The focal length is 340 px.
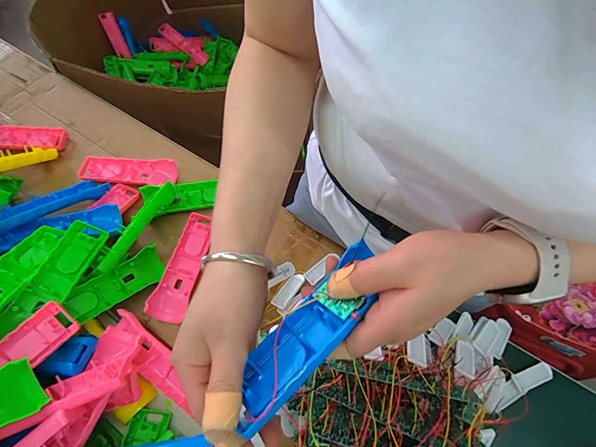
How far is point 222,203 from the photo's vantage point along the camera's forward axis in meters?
0.26

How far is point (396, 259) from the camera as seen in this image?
0.713ft

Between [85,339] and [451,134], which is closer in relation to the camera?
[451,134]

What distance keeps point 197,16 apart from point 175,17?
0.07 metres

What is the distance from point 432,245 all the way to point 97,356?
0.37 m

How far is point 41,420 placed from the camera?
1.006 feet

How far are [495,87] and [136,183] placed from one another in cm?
51.4

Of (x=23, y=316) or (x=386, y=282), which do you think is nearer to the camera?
(x=386, y=282)

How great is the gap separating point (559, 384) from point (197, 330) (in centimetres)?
47.1

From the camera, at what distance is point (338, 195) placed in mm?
387

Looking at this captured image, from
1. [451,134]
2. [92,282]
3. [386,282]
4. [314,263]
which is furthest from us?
[314,263]

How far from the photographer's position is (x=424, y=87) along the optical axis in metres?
0.16

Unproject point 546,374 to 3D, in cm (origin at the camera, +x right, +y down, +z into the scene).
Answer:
(32.0, 19.5, 43.4)

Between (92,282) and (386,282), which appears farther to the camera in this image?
(92,282)

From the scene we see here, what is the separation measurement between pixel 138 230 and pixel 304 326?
0.31 m

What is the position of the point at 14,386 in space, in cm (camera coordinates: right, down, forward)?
(-25.3, 14.6, 30.1)

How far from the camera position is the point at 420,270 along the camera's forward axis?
21.0cm

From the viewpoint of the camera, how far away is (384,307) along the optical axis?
0.22 m

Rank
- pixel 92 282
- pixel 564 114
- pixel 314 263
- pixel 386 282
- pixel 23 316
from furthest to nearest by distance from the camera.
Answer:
1. pixel 314 263
2. pixel 92 282
3. pixel 23 316
4. pixel 386 282
5. pixel 564 114

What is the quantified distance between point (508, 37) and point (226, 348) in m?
0.22

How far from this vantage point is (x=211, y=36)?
1.14 meters

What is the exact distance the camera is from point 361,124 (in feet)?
0.65

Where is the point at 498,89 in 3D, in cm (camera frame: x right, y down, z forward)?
(8.6, -5.7, 14.5)
